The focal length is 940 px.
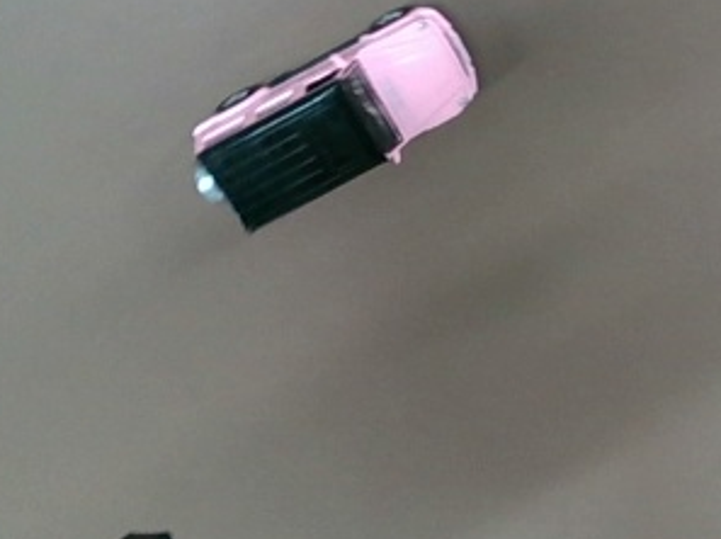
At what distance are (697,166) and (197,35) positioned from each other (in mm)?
253

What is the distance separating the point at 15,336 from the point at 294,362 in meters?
0.14

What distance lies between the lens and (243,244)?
48.5cm

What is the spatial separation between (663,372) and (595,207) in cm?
11.2

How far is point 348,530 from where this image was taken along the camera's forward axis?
564 mm

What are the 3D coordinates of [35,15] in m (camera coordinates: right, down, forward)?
(-0.142, -0.113, 0.435)

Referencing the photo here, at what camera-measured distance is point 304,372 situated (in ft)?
1.70

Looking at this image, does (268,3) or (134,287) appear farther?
(134,287)

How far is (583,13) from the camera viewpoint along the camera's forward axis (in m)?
0.43

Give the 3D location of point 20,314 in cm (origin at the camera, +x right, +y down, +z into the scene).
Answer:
(-16.6, 2.1, 50.1)

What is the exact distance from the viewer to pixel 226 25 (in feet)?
1.43

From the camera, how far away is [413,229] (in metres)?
0.48

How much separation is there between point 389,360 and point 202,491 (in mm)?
130

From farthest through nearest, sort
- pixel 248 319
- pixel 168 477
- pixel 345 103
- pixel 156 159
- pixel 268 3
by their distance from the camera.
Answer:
pixel 168 477 > pixel 248 319 > pixel 156 159 > pixel 268 3 > pixel 345 103

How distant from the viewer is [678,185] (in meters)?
0.47

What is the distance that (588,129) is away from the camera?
1.495 feet

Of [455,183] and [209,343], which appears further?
[209,343]

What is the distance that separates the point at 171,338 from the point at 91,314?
0.133 feet

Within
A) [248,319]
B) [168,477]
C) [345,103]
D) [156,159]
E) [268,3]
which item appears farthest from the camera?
[168,477]

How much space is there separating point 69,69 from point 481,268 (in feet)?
0.72

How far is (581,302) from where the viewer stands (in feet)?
1.63

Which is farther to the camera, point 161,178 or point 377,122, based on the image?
point 161,178

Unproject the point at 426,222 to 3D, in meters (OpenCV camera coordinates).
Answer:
(0.034, -0.024, 0.479)
